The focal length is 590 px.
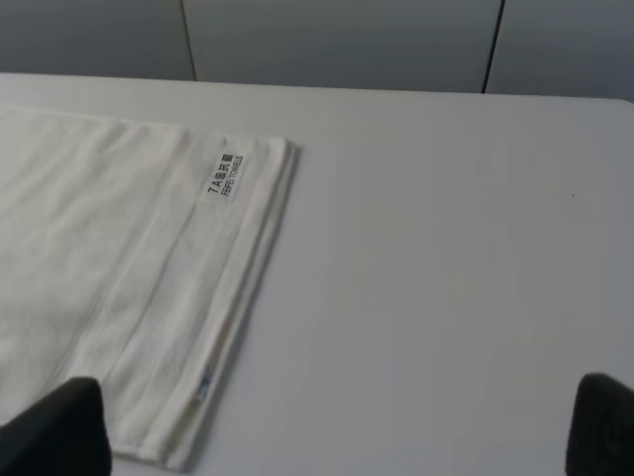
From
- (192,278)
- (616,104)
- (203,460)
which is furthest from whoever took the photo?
(616,104)

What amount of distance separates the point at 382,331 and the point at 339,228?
10.9 centimetres

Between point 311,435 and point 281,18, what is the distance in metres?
0.53

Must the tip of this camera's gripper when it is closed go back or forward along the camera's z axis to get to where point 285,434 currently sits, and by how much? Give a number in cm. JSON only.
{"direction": "forward", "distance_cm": 28.0}

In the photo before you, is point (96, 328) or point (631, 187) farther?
point (631, 187)

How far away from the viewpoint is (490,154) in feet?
1.90

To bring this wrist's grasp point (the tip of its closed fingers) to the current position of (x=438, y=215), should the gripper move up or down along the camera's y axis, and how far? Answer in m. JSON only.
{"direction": "up", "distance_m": 0.055}

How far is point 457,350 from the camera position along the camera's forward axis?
1.440 ft

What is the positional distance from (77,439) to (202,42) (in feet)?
2.44

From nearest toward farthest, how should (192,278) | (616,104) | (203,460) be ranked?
(203,460)
(192,278)
(616,104)

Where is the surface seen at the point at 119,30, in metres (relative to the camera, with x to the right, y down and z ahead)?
(-0.253, -0.275, 0.781)

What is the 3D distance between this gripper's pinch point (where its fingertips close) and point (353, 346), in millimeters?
327

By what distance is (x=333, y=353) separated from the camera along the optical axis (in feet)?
1.44

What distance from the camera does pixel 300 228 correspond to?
0.52m

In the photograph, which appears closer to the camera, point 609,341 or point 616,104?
point 609,341

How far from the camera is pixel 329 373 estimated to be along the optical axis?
42.9 cm

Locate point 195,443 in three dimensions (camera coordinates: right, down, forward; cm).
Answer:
(-7.9, 13.2, 39.7)

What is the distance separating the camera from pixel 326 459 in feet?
1.27

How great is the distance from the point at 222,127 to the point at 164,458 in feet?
1.12

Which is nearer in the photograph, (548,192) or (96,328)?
(96,328)

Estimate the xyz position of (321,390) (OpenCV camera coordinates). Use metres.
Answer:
(0.005, 0.104, 0.420)

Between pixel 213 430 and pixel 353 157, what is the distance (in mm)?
294

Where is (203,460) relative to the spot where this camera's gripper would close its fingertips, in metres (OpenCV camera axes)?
(-0.077, 0.110, 0.270)

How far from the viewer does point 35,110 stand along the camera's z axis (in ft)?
2.06

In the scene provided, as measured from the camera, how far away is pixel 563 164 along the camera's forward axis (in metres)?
0.57

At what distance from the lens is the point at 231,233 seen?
0.52m

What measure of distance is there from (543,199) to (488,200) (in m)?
0.05
